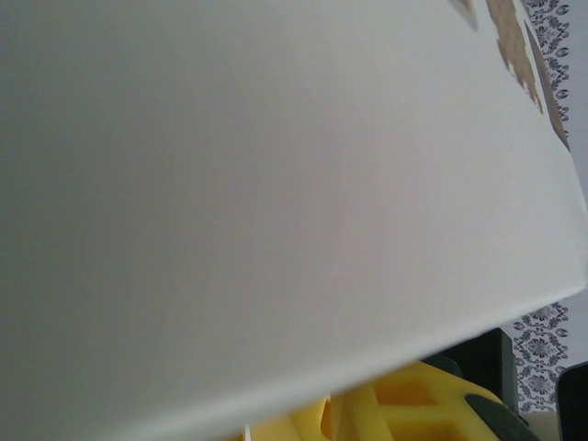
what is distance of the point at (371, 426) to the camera ~5.5 cm
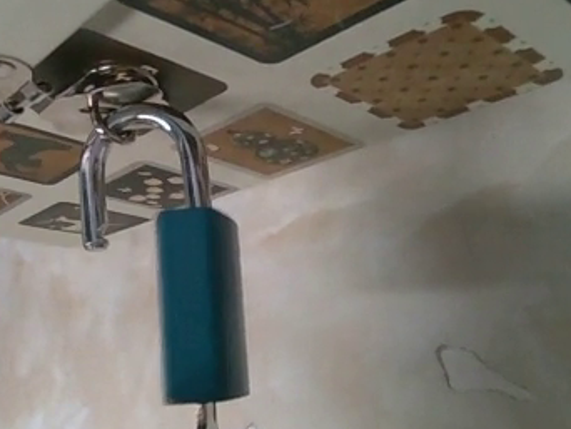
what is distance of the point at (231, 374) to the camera ~8.8 cm
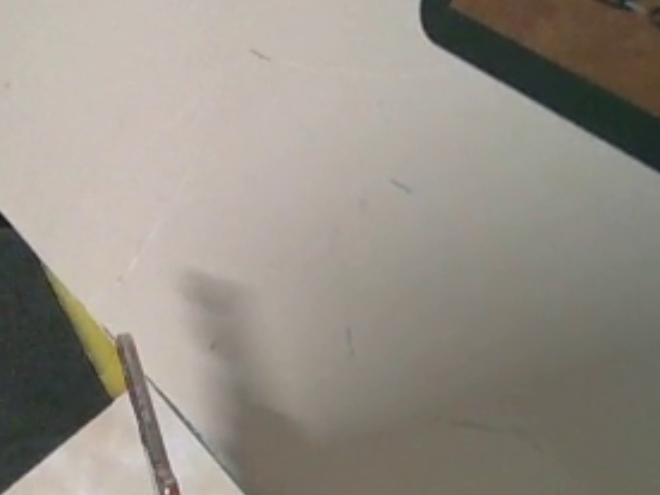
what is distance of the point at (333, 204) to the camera ~9.3 cm
